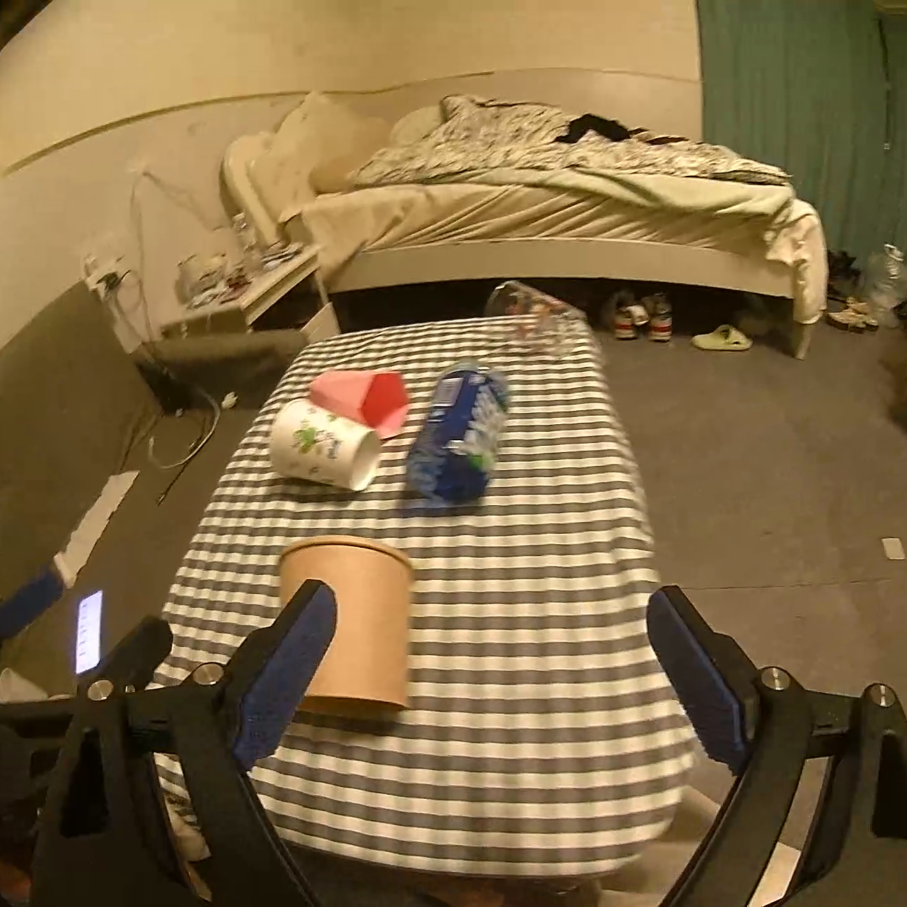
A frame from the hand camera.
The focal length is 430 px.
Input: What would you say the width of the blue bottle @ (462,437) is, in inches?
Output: 2 in
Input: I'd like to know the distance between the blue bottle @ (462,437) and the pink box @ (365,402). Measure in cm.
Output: 11 cm
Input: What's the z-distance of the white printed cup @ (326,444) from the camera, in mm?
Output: 328 mm
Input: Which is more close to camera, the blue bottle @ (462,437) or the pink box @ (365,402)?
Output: the blue bottle
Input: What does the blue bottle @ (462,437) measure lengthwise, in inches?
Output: 5 in
